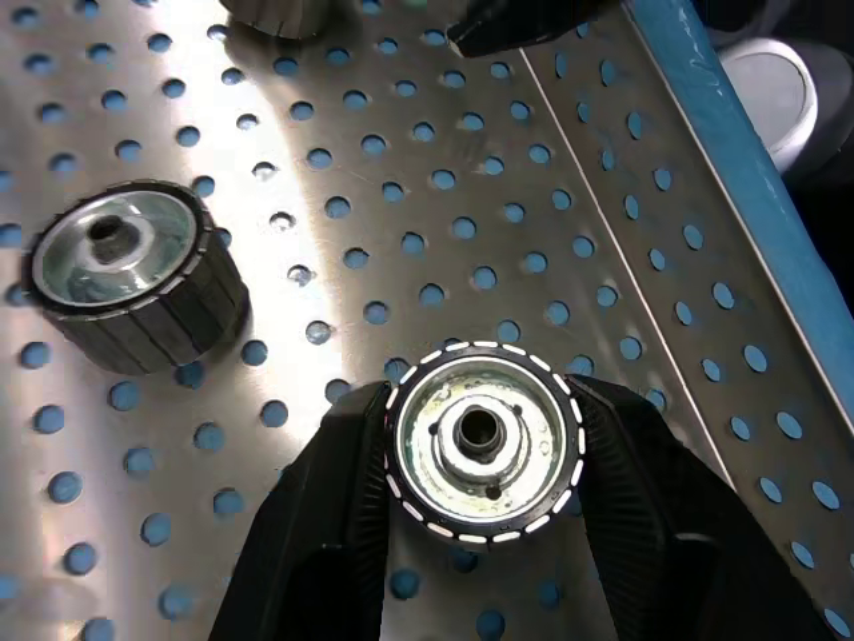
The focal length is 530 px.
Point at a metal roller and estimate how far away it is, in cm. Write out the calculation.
Position in the image: (131, 273)
Endpoints: (80, 201), (196, 356)
Size in the image = √((196 − 80)² + (356 − 201)²) = 194 px
Real size ≈ 3.9 cm
Depth = focal length × real size / size in the image = 530 × 3.9 / 194 = 10.7 cm
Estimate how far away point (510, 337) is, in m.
0.131
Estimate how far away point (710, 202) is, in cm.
14.9
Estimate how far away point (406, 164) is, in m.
0.139
